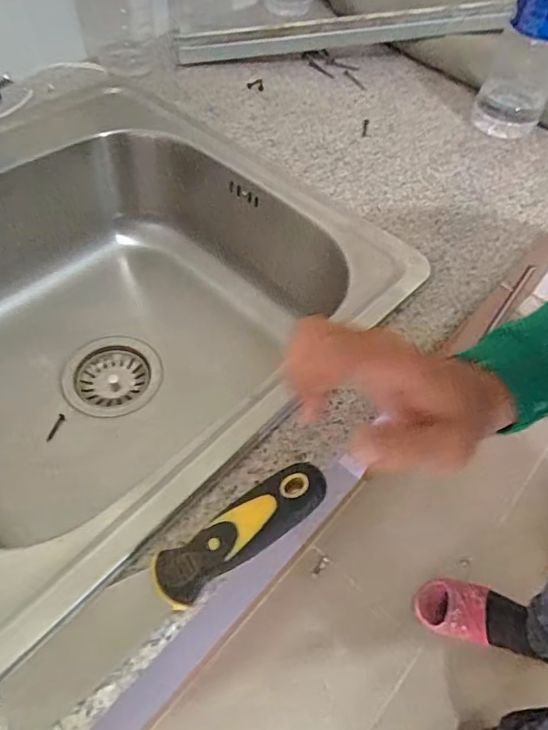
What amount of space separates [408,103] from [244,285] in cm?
34.0

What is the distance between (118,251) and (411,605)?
3.192 feet

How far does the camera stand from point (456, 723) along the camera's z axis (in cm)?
103.7

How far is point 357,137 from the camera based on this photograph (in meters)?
0.604

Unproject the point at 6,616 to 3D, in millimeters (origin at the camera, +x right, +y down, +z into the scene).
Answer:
(-145, 135, 276)

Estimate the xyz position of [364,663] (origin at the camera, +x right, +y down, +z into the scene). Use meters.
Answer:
(0.185, 0.614, 1.090)

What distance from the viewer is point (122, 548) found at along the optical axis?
304mm

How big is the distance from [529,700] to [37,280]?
1198mm

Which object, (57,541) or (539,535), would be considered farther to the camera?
(539,535)

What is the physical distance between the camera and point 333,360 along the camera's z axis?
266 millimetres

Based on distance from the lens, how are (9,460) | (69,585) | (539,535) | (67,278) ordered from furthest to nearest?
1. (539,535)
2. (67,278)
3. (9,460)
4. (69,585)

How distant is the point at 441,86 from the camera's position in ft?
2.294

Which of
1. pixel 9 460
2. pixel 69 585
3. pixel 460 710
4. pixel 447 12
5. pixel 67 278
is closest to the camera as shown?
pixel 69 585

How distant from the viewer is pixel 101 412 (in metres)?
0.541

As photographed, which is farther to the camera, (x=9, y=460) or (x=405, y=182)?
(x=405, y=182)

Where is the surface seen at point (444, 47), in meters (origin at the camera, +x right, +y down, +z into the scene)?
(0.242, -0.453, 0.714)

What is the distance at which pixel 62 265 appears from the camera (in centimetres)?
60.6

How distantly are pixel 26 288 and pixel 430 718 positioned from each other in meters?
1.078

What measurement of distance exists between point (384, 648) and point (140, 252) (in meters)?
0.970

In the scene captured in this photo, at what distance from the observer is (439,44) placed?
71.0 cm

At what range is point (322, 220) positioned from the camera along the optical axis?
1.659 ft

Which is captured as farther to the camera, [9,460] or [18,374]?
[18,374]

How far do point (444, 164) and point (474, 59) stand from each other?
265mm
